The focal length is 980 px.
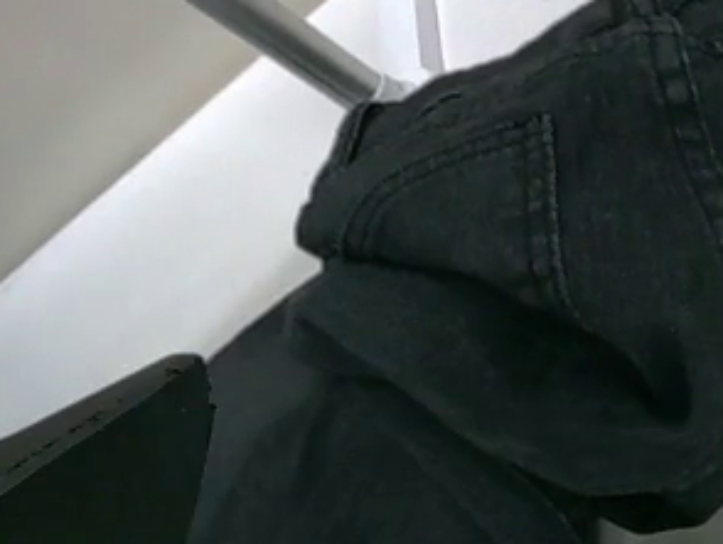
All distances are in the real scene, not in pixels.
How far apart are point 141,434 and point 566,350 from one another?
0.169 meters

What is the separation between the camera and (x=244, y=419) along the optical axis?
1.414 feet

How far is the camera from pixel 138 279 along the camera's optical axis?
2.187 feet

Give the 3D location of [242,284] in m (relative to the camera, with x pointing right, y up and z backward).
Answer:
(-0.064, -0.006, -0.561)

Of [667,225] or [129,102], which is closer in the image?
[667,225]

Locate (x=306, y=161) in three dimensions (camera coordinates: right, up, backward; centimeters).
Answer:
(-3.1, 6.4, -57.6)

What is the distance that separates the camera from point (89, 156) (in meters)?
0.789

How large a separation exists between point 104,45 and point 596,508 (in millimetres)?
549

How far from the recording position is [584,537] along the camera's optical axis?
293mm

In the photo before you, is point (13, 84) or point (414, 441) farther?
point (13, 84)

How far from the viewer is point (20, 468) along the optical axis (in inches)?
4.12

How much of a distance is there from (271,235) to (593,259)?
329mm

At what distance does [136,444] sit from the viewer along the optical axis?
0.127 metres

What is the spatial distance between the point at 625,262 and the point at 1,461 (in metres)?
0.180

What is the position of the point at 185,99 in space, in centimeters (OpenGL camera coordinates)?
(-12.8, 12.9, -75.2)

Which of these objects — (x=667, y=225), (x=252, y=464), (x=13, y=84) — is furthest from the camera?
(x=13, y=84)

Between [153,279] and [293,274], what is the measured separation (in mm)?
154

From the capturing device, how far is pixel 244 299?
55.1cm

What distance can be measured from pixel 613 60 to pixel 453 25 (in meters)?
0.271

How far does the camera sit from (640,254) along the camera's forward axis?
25.0cm

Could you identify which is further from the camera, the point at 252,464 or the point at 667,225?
the point at 252,464

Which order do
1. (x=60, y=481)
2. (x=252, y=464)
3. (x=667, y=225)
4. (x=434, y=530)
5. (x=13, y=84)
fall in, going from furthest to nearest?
(x=13, y=84)
(x=252, y=464)
(x=434, y=530)
(x=667, y=225)
(x=60, y=481)

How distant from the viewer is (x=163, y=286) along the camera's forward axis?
633mm
